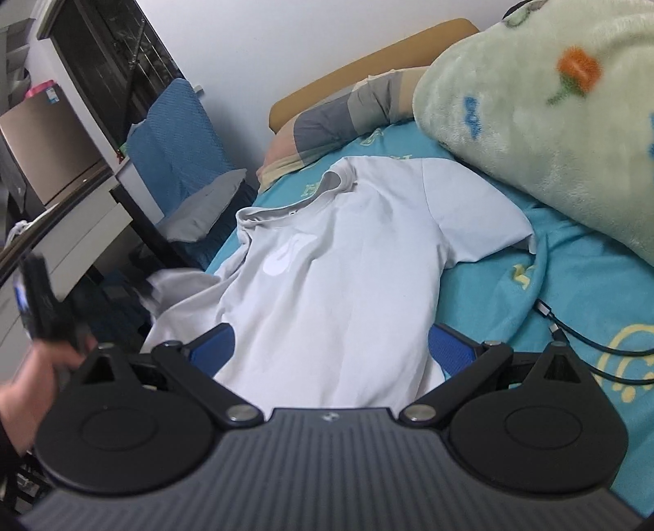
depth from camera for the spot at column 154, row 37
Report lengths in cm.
about 101.0 cm
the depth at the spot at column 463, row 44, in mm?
about 278 mm
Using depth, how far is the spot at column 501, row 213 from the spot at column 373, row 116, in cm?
about 47.4 cm
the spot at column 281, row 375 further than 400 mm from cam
no
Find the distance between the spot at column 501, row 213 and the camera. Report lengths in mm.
about 280 mm
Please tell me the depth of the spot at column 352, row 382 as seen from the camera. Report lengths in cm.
about 22.2 cm
